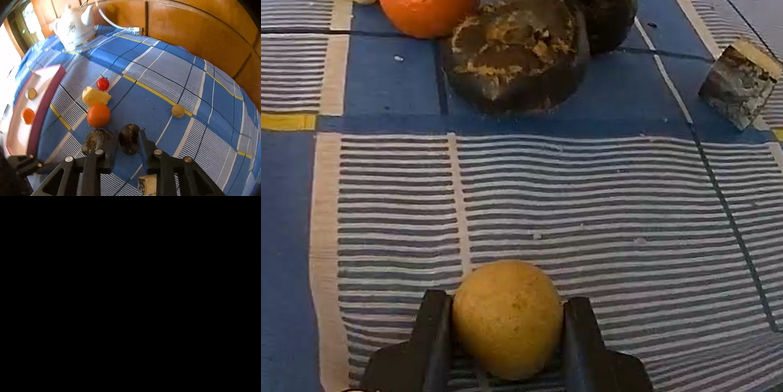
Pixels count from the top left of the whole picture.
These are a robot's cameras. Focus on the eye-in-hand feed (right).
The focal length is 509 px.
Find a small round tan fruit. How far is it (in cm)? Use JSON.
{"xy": [507, 332], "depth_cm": 10.5}
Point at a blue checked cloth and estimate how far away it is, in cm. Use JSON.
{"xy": [590, 196], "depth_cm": 15.6}
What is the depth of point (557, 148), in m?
0.166
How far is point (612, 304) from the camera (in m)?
0.134
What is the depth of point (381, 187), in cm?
14.2
